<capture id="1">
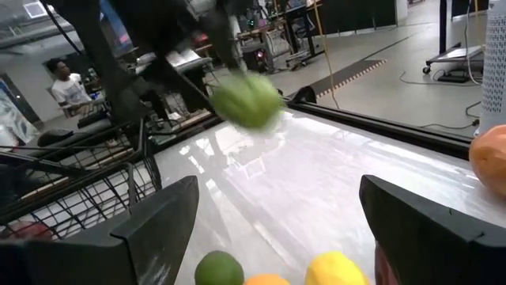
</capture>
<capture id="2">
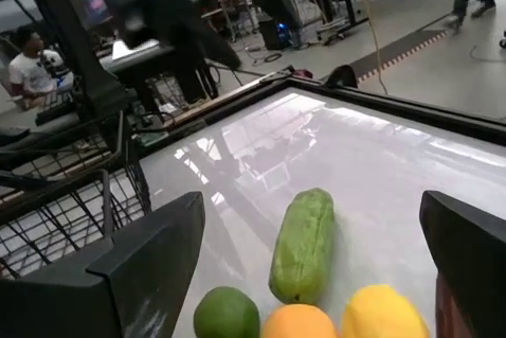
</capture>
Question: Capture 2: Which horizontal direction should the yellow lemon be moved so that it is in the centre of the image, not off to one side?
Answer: left

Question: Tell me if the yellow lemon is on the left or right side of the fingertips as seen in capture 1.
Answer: right

